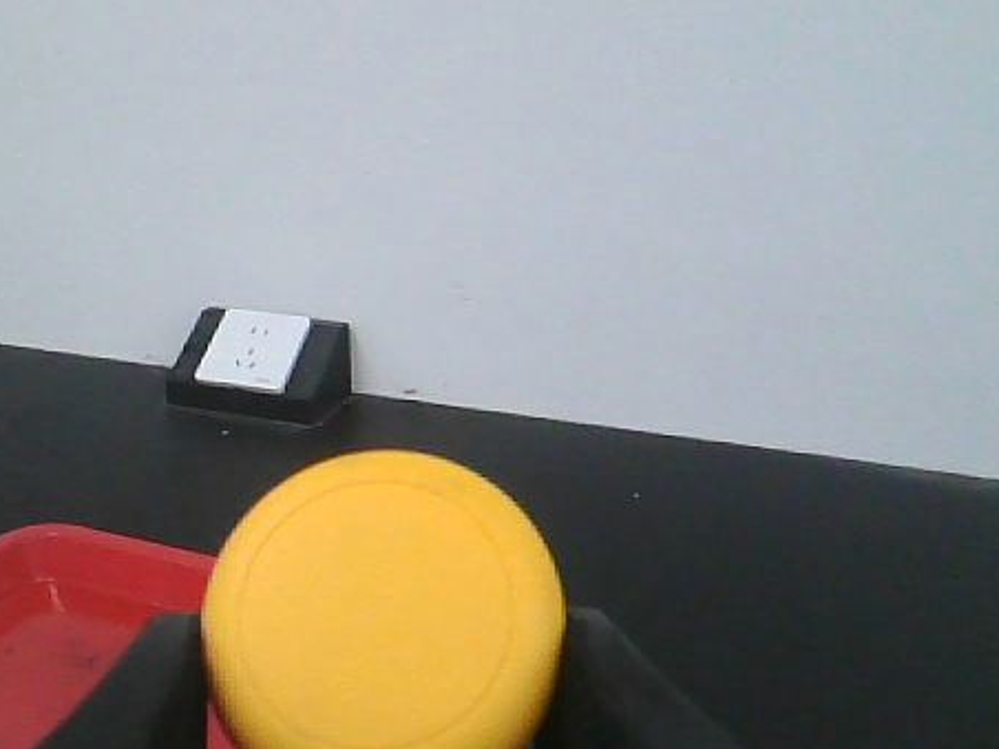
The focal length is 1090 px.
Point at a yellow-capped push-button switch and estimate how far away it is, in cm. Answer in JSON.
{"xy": [383, 606], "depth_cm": 11.1}
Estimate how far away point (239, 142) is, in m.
0.967
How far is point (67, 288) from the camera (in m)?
1.094
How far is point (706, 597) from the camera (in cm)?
68.9
